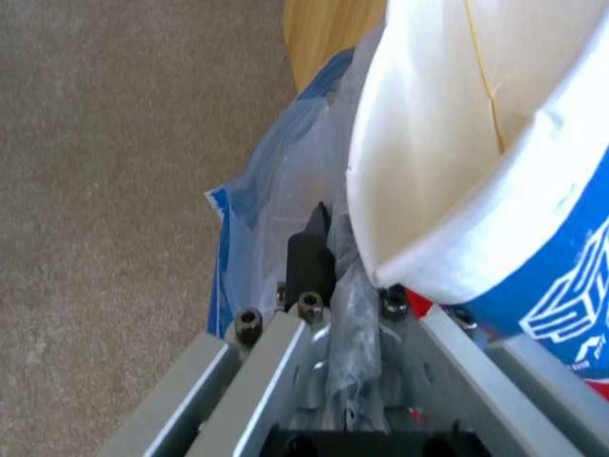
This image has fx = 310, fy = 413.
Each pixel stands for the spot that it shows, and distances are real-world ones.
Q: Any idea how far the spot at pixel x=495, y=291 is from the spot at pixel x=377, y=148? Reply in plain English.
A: Looks like 5.6 cm.
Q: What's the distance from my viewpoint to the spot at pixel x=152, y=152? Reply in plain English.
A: Roughly 46.8 cm from the viewpoint.
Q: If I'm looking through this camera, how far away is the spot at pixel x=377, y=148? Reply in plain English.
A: About 12.0 cm.
